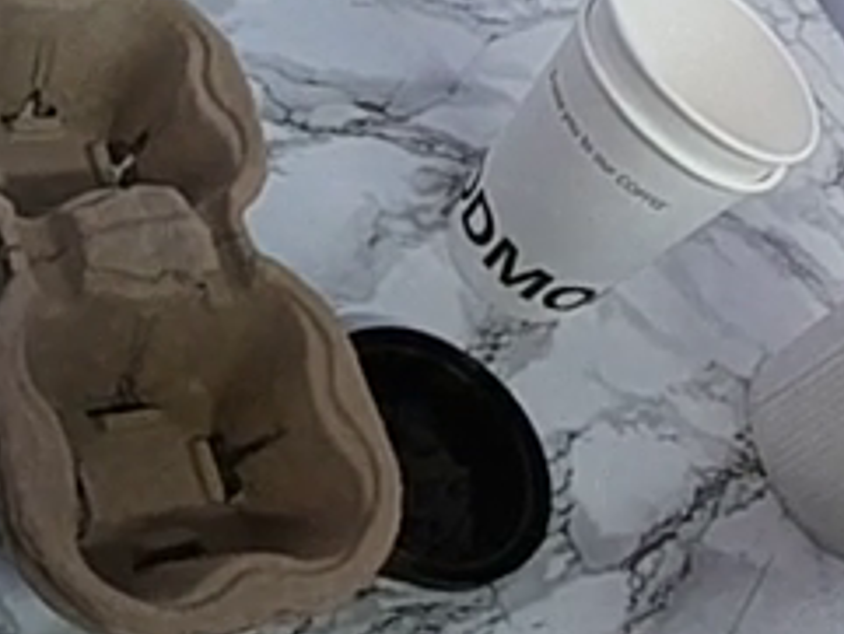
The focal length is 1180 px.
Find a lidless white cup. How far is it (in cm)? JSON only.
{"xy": [667, 113], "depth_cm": 33.4}
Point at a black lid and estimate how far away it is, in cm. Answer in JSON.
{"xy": [474, 464], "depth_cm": 39.2}
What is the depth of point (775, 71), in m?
0.37
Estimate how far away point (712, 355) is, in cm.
48.8
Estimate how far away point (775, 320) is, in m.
0.52
